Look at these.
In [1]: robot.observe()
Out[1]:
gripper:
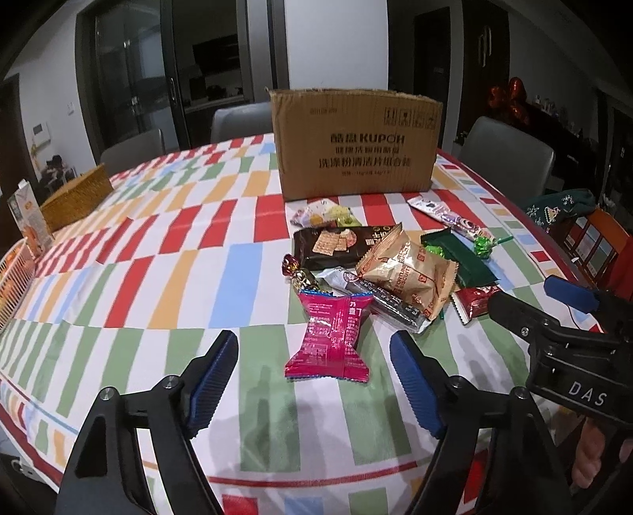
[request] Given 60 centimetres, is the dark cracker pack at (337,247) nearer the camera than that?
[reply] Yes.
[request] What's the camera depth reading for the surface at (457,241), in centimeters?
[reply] 24.5 centimetres.
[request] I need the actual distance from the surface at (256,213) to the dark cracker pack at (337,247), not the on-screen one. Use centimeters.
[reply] 13.9 centimetres.
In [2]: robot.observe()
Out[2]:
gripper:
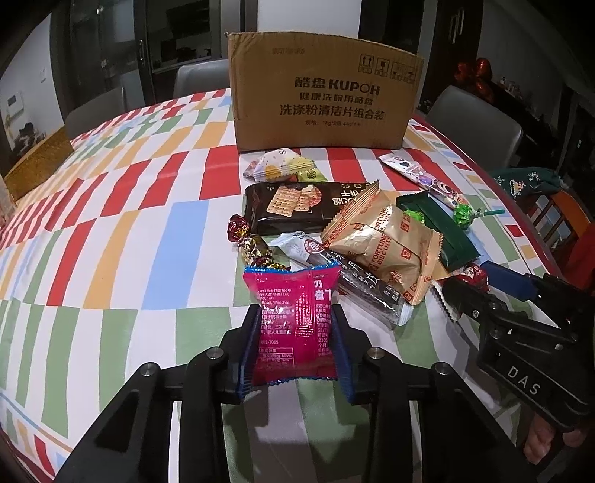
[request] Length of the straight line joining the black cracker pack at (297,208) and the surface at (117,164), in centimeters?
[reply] 31.9 centimetres.
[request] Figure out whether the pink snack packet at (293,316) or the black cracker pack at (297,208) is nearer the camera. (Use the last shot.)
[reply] The pink snack packet.
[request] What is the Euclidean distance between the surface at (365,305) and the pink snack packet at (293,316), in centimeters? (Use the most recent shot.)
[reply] 6.0 centimetres.
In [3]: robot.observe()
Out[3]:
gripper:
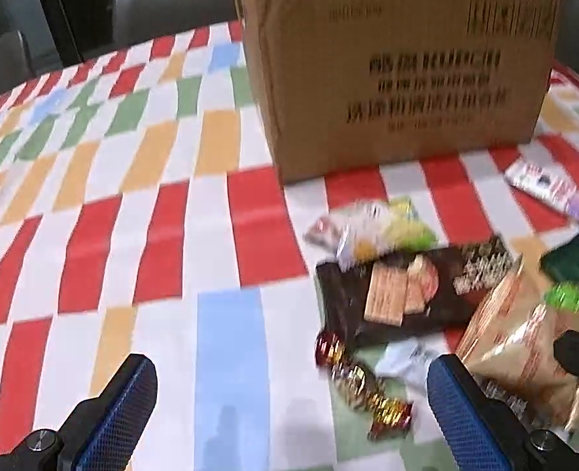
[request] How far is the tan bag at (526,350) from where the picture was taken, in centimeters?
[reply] 15.6 centimetres.
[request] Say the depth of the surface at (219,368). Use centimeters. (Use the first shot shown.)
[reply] 8.8 centimetres.
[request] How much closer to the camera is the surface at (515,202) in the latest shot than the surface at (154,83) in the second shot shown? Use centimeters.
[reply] 74.8 centimetres.
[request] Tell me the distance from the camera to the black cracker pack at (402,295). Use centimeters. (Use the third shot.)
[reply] 20.7 centimetres.
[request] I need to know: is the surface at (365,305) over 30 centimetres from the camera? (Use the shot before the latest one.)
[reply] No.
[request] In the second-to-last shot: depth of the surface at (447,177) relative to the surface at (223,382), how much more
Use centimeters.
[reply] 19.6 centimetres.
